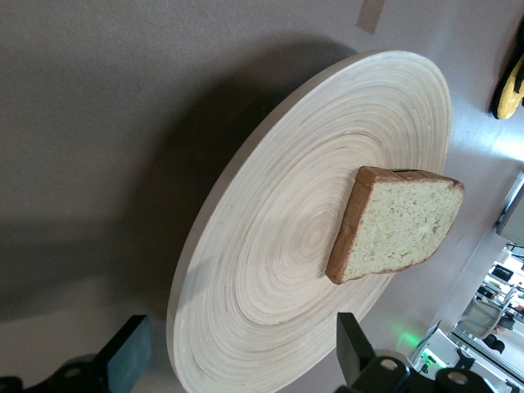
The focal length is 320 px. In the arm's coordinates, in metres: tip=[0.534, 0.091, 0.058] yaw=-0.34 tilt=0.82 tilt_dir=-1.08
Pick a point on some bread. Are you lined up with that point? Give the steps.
Bread: pixel (401, 213)
Where the gripper would land if it went straight down: (211, 281)
Offset right in the picture ≈ 0.192 m
Offset up in the picture ≈ -0.035 m (measured parallel to the ground, though from here the point appears above the landing spot)
Picture right, in the arm's axes = (cos(yaw), sin(yaw)) = (cos(-0.34), sin(-0.34)) = (0.943, -0.333)
Picture up, in the arm's axes = (-sin(yaw), cos(yaw)) = (0.333, 0.943)
Move = offset right × picture right + offset up × picture up = 0.192 × (0.943, -0.333) + (-0.035) × (0.333, 0.943) = (0.169, -0.097) m
Target = tip + move = (0.534, 0.091) + (0.169, -0.097) = (0.703, -0.006) m
Distance to move = √(0.169² + (-0.097)²) = 0.195 m
Lined up (within 0.02 m)? 0.195 ≥ 0.02, so no
